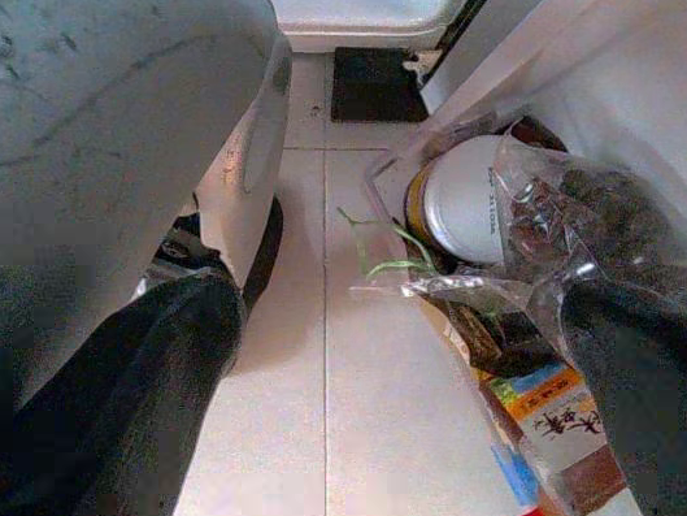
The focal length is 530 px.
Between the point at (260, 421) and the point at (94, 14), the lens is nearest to the point at (94, 14).
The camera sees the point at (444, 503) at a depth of 53 centimeters.
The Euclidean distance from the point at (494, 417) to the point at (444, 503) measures 23 centimeters.
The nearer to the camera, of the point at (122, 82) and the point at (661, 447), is the point at (661, 447).
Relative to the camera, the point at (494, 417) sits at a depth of 35 centimeters.
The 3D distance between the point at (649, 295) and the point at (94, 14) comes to 10 centimeters.
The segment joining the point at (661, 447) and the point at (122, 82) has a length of 11 centimeters.
